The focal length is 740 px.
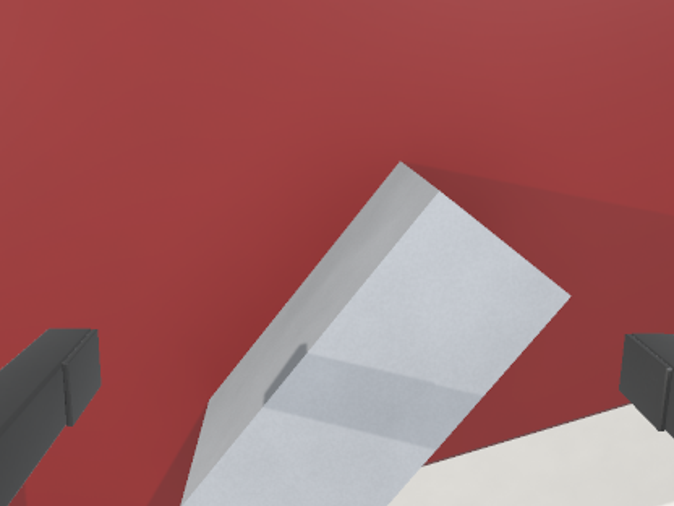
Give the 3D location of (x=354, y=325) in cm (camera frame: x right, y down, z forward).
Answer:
(0.4, 1.7, 17.0)

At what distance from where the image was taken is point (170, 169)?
22.2 centimetres

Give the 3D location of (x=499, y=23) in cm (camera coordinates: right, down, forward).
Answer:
(4.8, -6.7, 21.8)

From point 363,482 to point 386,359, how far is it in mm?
32

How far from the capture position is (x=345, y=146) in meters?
0.223

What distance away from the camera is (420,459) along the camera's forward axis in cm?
17.9

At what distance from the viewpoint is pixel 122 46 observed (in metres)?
0.213

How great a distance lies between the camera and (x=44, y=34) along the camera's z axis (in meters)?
0.211

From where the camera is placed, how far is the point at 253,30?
214mm

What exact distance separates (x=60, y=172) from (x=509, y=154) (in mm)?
137

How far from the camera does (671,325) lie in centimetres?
24.2

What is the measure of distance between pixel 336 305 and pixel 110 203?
88 mm

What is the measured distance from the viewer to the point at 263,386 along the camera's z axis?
18.6 cm
